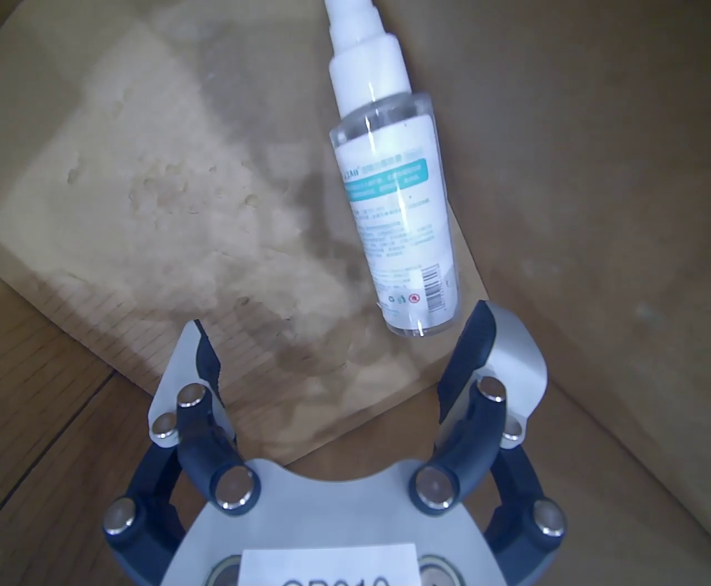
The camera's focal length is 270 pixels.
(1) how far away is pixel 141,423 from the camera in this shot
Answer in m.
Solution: Around 0.159 m.
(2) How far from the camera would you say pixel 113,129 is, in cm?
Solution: Around 10.7 cm.
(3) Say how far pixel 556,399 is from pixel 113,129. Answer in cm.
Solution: Around 25.6 cm.
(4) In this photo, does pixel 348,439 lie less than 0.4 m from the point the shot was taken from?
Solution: Yes.
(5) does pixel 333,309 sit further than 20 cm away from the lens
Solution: No.
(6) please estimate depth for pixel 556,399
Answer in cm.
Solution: Around 14.4 cm.
